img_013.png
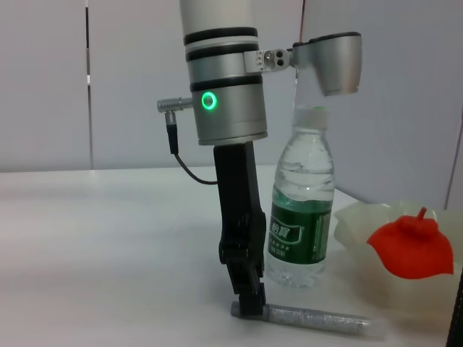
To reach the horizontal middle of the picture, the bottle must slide left.
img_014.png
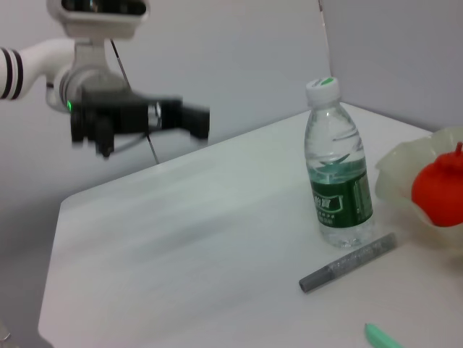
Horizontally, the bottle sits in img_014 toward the right.
